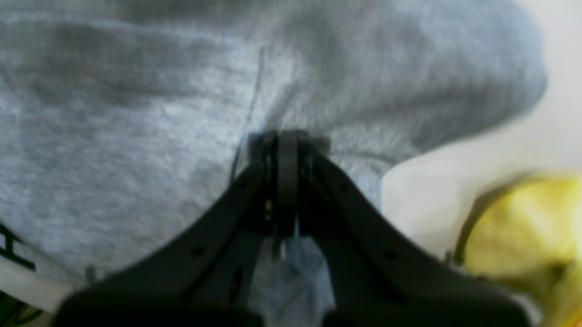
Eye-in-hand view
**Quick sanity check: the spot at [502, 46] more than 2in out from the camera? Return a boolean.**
true

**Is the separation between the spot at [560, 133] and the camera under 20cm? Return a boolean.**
true

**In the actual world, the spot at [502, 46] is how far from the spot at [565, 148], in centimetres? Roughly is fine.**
around 6cm

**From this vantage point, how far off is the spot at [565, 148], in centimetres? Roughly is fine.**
around 11cm

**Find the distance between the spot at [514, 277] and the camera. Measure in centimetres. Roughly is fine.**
around 11cm

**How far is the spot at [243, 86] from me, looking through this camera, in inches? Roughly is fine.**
around 4in

